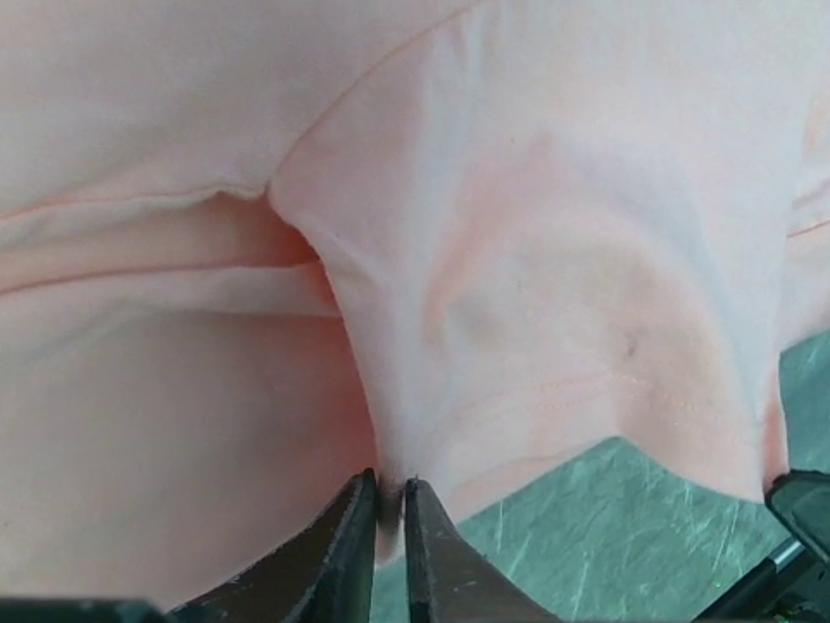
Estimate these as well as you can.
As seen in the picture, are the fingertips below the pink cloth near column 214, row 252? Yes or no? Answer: yes
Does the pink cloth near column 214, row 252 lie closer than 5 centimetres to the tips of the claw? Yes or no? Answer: no
